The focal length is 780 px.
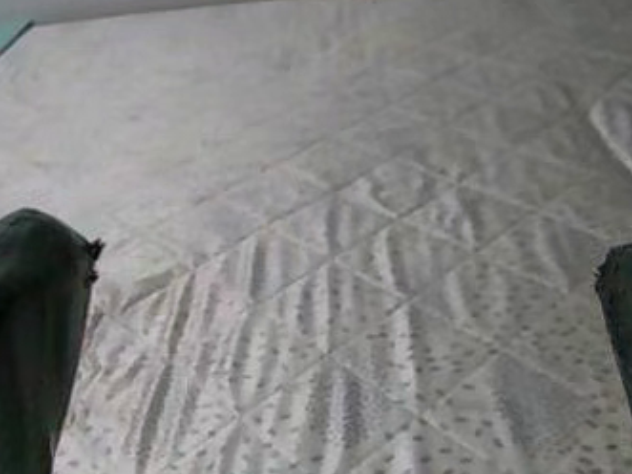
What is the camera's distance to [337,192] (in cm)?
84.3

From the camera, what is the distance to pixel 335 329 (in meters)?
0.67

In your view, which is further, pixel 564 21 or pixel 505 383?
pixel 564 21

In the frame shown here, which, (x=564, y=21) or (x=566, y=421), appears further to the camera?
(x=564, y=21)

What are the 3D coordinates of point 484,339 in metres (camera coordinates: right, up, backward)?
(0.136, -0.083, -0.643)

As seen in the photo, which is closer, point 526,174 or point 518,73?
point 526,174

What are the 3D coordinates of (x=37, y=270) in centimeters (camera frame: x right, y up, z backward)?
(-2.9, -0.4, -8.1)

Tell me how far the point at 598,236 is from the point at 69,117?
2.356ft

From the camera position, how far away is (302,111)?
1.01m

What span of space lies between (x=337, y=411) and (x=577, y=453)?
0.17m

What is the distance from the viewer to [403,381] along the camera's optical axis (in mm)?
615

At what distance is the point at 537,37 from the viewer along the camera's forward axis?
1104 mm

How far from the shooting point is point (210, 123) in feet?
3.31

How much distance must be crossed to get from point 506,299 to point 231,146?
1.372 feet

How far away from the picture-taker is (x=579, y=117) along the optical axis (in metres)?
0.91

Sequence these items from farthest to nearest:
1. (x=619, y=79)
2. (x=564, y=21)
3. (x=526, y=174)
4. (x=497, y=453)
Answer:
(x=564, y=21), (x=619, y=79), (x=526, y=174), (x=497, y=453)

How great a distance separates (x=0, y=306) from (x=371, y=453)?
20.32 inches

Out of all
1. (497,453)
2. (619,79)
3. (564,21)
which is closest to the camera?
(497,453)

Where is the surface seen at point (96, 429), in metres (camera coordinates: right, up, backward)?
(-0.173, -0.151, -0.609)

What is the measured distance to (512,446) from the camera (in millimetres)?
554

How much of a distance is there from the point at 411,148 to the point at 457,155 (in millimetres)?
55

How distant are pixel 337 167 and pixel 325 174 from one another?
0.02 m

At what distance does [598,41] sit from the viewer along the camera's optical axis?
1067 mm
